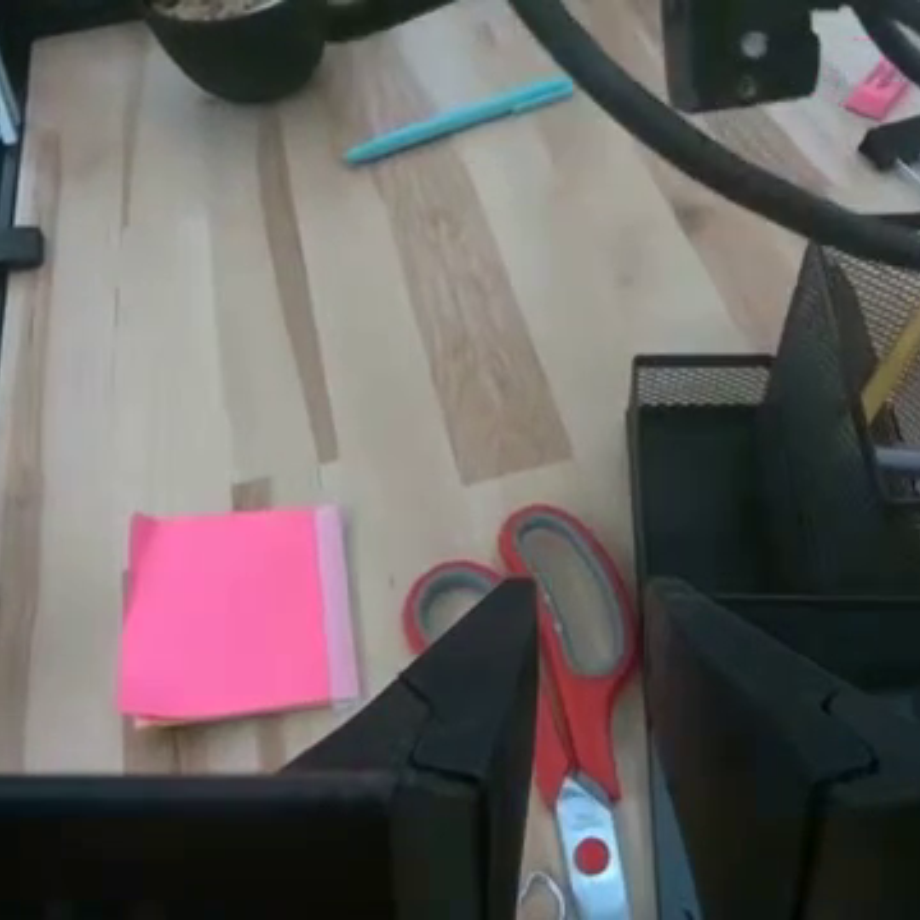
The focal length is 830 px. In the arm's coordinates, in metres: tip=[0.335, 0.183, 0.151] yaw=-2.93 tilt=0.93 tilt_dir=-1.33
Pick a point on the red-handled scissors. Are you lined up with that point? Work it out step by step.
Red-handled scissors: pixel (576, 770)
Going straight down, the gripper lands at: (574, 826)
Offset right in the image ~ 0.001 m
Offset up in the image ~ 0.016 m
Image right, in the arm's axes = (cos(yaw), sin(yaw)) = (cos(-2.93), sin(-2.93)) = (-0.978, -0.210)
Image up, in the arm's axes = (-sin(yaw), cos(yaw)) = (0.210, -0.978)
Move = offset right * image right + offset up * image up = 0.001 * (-0.978, -0.210) + 0.016 * (0.210, -0.978) = (0.002, -0.016) m
Target = tip + move = (0.335, 0.183) + (0.002, -0.016) = (0.337, 0.167) m
Distance to move = sqrt(0.002**2 + (-0.016)**2) = 0.016 m
Lined up (within 0.02 m)? 0.016 < 0.02, so yes
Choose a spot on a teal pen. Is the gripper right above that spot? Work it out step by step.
Teal pen: pixel (548, 90)
Going straight down, the gripper lands at: (574, 826)
Offset right in the image ~ -0.001 m
Offset up in the image ~ 0.376 m
Image right, in the arm's axes = (cos(yaw), sin(yaw)) = (cos(-2.93), sin(-2.93)) = (-0.978, -0.210)
Image up, in the arm's axes = (-sin(yaw), cos(yaw)) = (0.210, -0.978)
Move = offset right * image right + offset up * image up = -0.001 * (-0.978, -0.210) + 0.376 * (0.210, -0.978) = (0.080, -0.368) m
Target = tip + move = (0.335, 0.183) + (0.080, -0.368) = (0.415, -0.185) m
Distance to move = sqrt(0.080**2 + (-0.368)**2) = 0.377 m
Lined up (within 0.02 m)? 0.377 >= 0.02, so no
